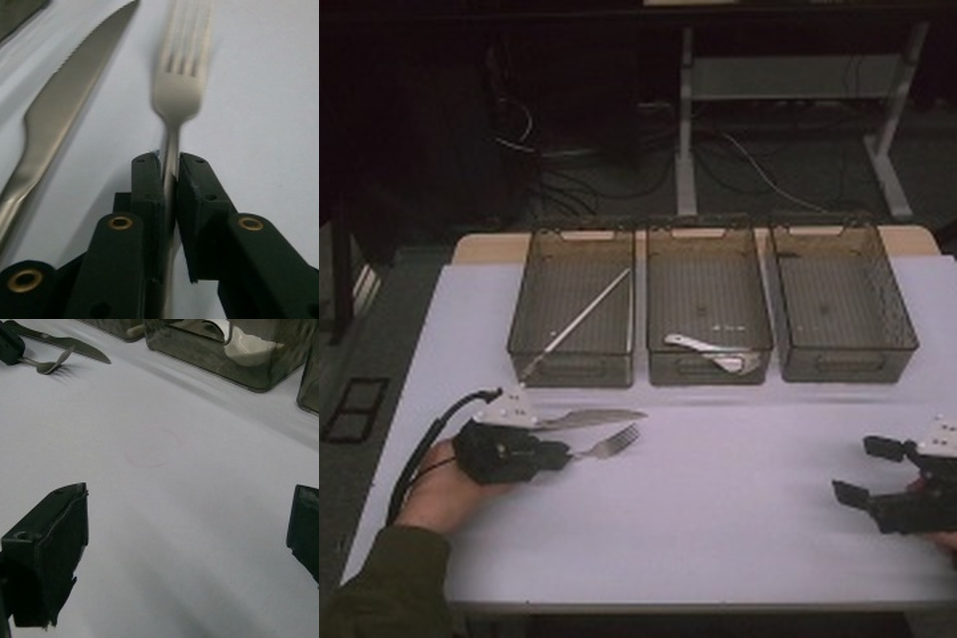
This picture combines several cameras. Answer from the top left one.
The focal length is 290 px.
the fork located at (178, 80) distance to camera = 0.142 m
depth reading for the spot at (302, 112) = 0.143 m
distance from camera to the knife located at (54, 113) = 0.123 m
